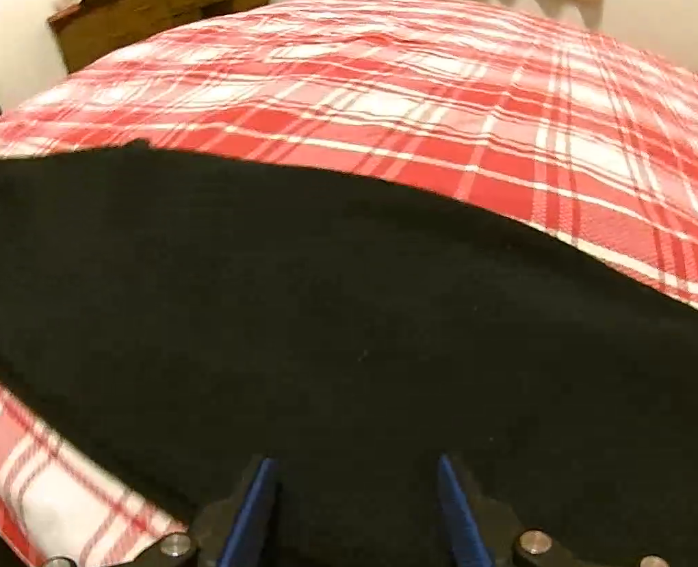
The real-world distance between the spot at pixel (188, 195) and the spot at pixel (72, 176) is approximately 106 mm.
The direct distance between the spot at pixel (658, 533) and the spot at pixel (123, 370) works out to 181 mm.
Compared with the spot at pixel (658, 533), the spot at pixel (386, 331) is farther from the lens by 57 mm.
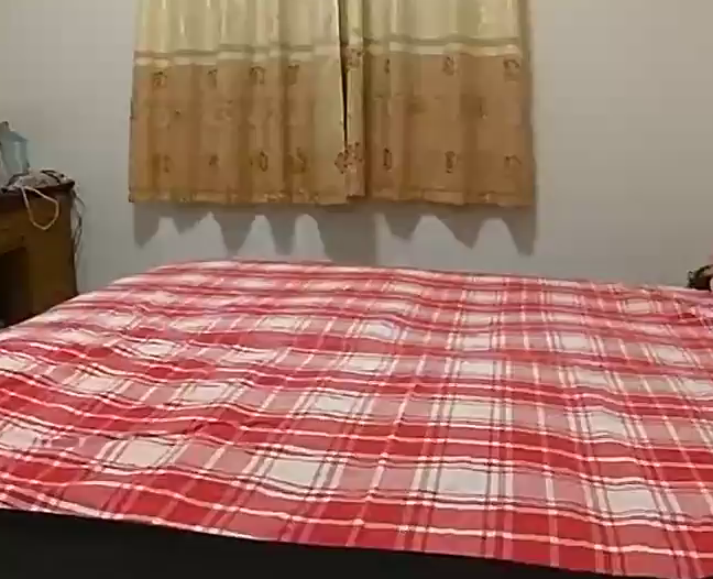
The real-world distance between the spot at pixel (145, 2) and the spot at pixel (316, 149) is approximately 946 mm.
The direct distance between the spot at pixel (644, 255) and the spot at pixel (123, 263) works out to 2054 mm.
Compared with the spot at pixel (533, 437), the spot at pixel (316, 149) is farther from the lens by 1689 mm.
